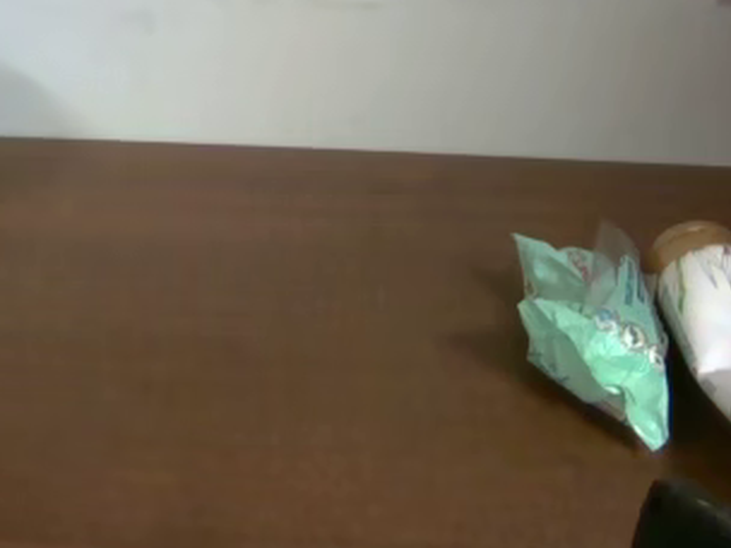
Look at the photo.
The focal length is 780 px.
With the spot at pixel (681,515) set to zero depth, the spot at pixel (539,133) sits at 551 mm.
Along the camera's viewing axis, the spot at pixel (82,438) is 330 mm out.
The spot at pixel (340,90) lies at roughly 606 mm from the camera.
Between the spot at pixel (167,174) and the spot at pixel (39,280), the greater distance from the camera belongs to the spot at pixel (167,174).
Measured in 3D, the distance from the spot at pixel (215,51) to the spot at pixel (167,174) is 103 mm.
The distance of the spot at pixel (82,438) from the spot at pixel (340,90) is about 365 mm.
The spot at pixel (539,133) lies at a distance from the spot at pixel (681,515) of about 577 mm.
In this image, the depth of the spot at pixel (215,51) is roughly 577 mm.
